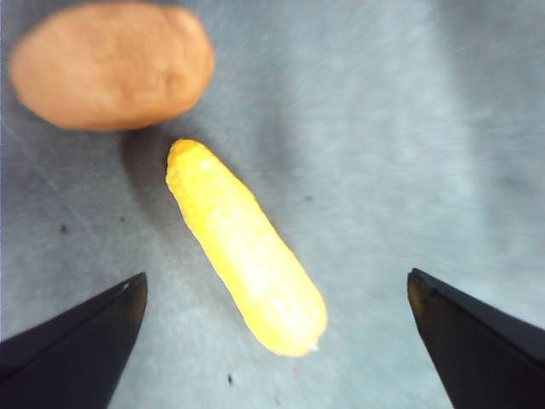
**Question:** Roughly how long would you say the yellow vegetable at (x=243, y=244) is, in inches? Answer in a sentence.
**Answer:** Tip to tip, the yellow vegetable at (x=243, y=244) measures about 5.4 inches.

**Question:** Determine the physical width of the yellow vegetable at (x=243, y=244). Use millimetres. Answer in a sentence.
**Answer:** The span of the yellow vegetable at (x=243, y=244) from edge to edge is 39 millimetres.

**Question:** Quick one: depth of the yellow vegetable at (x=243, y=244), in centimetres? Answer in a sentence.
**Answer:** From the lens, the yellow vegetable at (x=243, y=244) is about 20.2 centimetres away.

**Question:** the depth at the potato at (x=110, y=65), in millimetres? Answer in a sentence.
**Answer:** Looking through the camera, the potato at (x=110, y=65) is about 172 millimetres away.

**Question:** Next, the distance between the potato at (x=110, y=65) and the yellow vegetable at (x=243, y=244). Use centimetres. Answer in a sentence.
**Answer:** Going straight from the potato at (x=110, y=65) to the yellow vegetable at (x=243, y=244) covers 10.4 centimetres.

